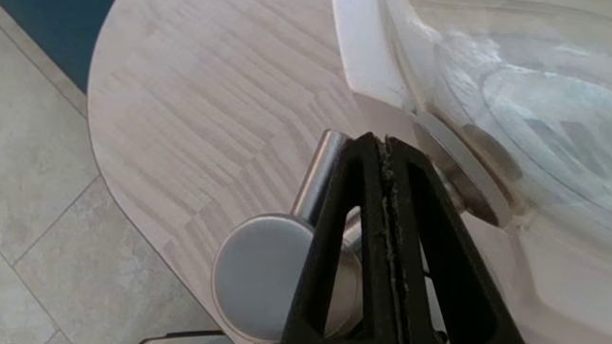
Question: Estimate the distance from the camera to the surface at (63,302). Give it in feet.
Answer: 4.1 feet

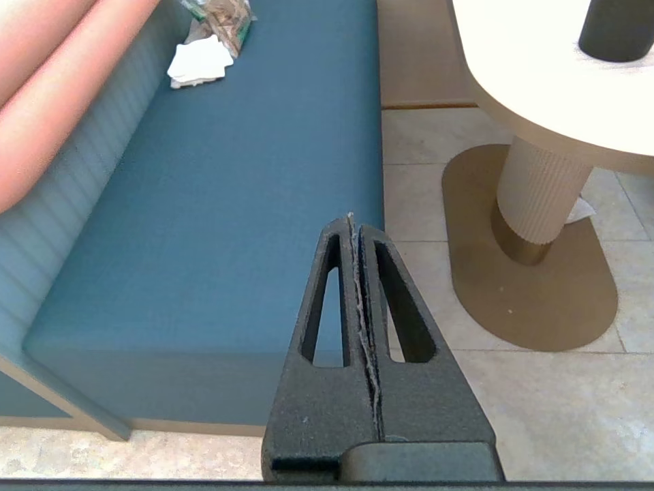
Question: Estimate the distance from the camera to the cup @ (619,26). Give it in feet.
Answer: 1.4 feet

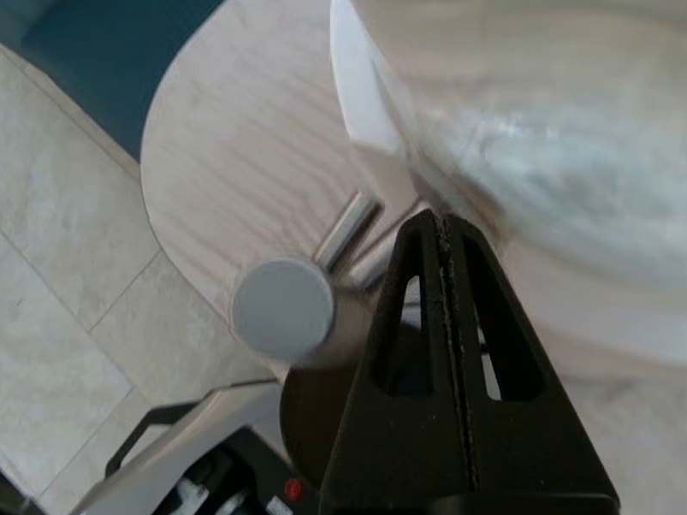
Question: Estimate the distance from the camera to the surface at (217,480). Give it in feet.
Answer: 3.2 feet

